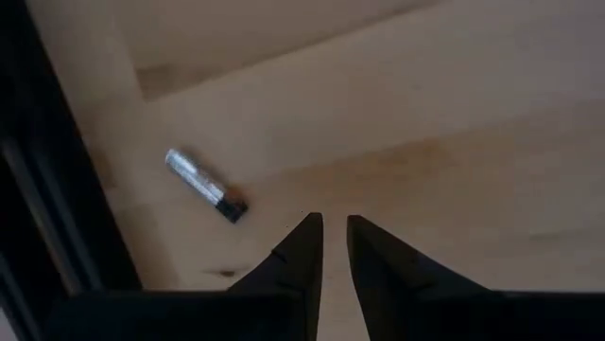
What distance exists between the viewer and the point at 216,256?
0.519ft

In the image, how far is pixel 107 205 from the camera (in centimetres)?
16.2

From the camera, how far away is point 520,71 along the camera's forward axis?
0.359ft

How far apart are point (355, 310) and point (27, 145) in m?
0.173

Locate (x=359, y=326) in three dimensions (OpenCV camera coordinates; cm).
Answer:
(2.7, 7.6, 15.1)

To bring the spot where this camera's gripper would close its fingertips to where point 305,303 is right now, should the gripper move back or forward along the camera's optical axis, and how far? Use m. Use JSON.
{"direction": "back", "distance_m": 0.054}

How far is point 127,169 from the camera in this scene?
0.509 ft

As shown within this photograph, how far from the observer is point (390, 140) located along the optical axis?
0.411 feet

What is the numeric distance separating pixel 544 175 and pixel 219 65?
13.8 cm

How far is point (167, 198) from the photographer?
0.155 metres

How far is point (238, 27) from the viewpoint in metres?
0.126

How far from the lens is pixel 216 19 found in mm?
126

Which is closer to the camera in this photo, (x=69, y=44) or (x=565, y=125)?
(x=565, y=125)

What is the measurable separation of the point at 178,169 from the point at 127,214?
0.044 meters

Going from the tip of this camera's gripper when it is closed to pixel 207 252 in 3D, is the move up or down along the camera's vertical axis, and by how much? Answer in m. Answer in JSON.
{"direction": "down", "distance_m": 0.022}

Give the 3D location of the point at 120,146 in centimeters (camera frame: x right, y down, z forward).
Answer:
(-9.2, -1.4, 15.2)

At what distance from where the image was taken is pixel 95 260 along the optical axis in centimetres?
15.6

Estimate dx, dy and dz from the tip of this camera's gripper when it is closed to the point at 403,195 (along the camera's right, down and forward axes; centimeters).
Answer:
(3.2, -1.0, 2.0)

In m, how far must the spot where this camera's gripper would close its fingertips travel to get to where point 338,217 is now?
0.030

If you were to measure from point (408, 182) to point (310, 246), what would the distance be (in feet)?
0.221

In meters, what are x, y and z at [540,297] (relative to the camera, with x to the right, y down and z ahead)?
(0.027, 0.014, 0.034)

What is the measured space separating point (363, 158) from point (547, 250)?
8.4cm

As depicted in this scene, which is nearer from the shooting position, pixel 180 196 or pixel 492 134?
pixel 492 134

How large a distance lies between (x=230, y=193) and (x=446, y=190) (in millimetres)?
96

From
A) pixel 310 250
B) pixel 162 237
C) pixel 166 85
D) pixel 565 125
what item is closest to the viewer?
pixel 310 250

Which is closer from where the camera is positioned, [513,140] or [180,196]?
[513,140]

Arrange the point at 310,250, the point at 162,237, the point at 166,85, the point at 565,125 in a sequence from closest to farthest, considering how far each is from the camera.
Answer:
the point at 310,250 → the point at 565,125 → the point at 166,85 → the point at 162,237
